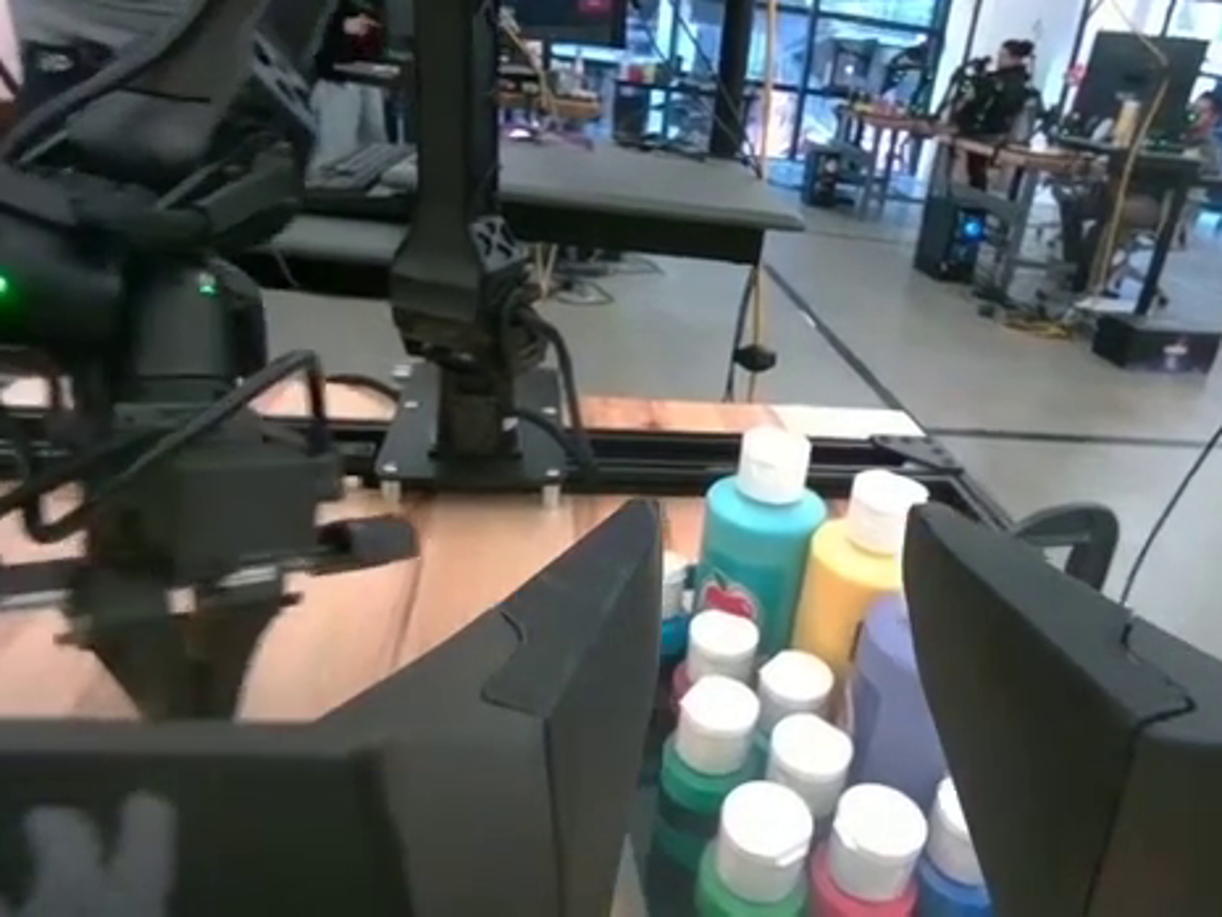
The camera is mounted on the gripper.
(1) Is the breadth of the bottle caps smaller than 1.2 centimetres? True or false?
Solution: False
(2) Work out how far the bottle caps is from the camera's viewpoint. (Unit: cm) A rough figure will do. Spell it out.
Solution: Twenty-eight centimetres
